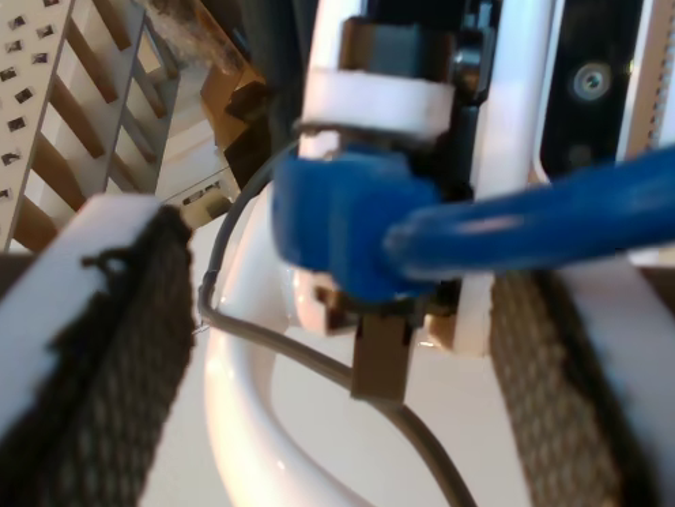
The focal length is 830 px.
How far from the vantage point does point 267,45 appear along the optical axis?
7.613 feet

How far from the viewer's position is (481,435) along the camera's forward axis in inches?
54.98

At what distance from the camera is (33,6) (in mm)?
3605

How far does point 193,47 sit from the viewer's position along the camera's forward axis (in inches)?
147.09
